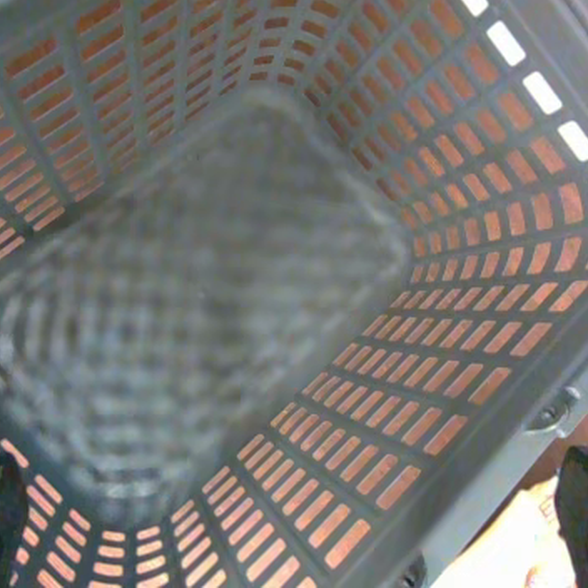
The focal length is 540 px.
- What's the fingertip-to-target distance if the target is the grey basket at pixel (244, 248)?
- 383 mm.
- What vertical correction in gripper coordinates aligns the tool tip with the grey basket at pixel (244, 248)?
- 103 mm down.
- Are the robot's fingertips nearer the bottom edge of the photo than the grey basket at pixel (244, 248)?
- Yes.
